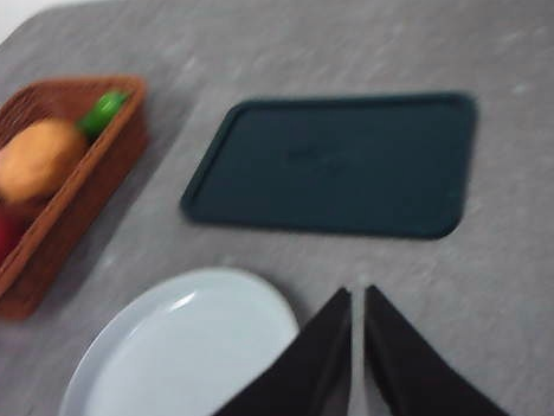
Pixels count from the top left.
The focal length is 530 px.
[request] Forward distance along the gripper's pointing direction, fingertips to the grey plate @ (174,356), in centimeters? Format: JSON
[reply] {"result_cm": 23.0}
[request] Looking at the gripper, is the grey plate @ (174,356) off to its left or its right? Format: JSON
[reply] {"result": "left"}
